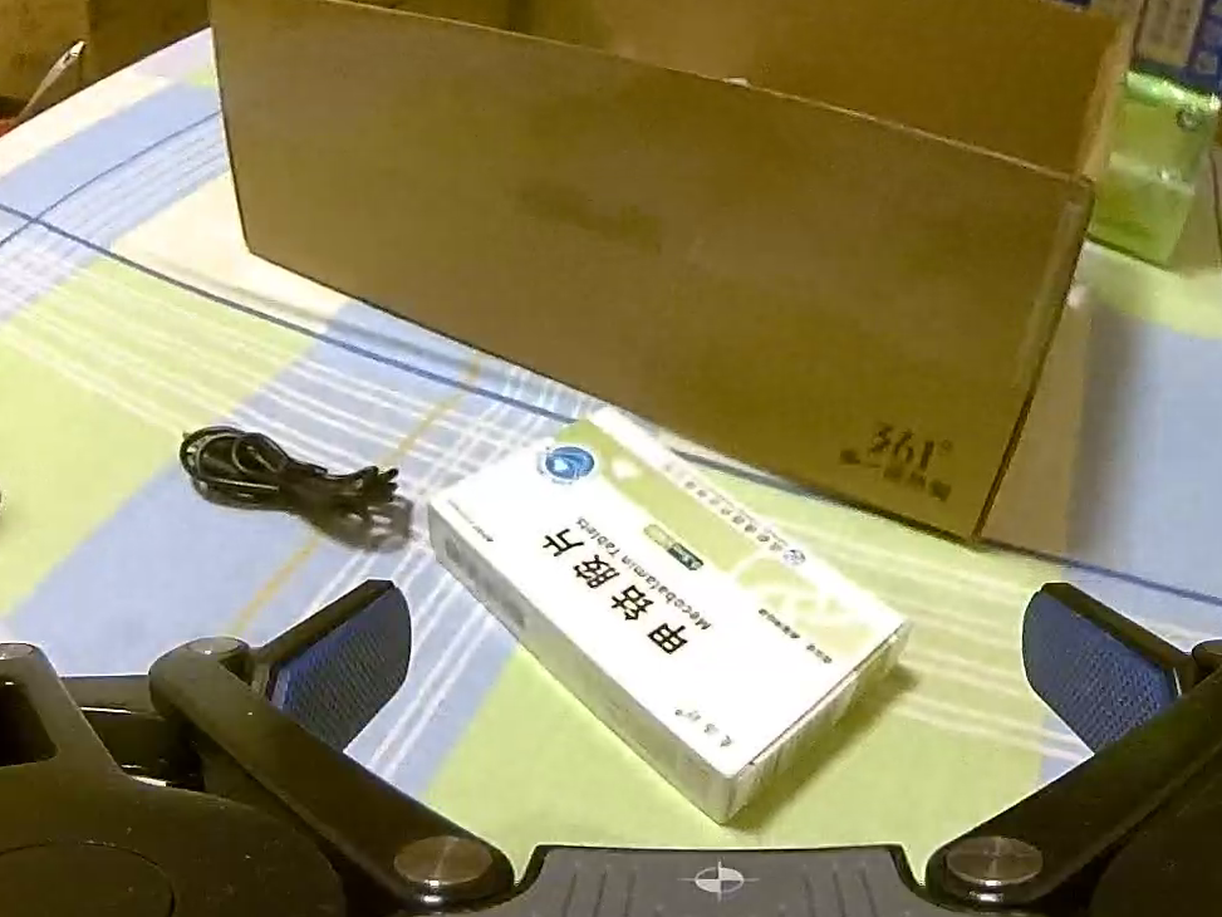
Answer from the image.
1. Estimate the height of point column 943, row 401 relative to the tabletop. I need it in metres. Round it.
0.05 m
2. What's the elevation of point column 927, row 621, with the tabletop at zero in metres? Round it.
0.00 m
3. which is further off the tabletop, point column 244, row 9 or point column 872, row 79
Point column 244, row 9
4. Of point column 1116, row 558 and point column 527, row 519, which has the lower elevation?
Point column 1116, row 558
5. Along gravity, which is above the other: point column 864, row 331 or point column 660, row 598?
Point column 864, row 331
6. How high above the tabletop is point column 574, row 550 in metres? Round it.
0.02 m
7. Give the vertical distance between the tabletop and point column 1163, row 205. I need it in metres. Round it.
0.03 m
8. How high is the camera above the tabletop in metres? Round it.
0.22 m
